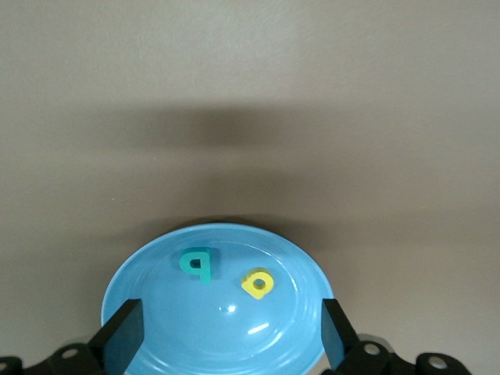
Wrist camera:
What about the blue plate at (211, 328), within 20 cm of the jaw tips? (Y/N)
Y
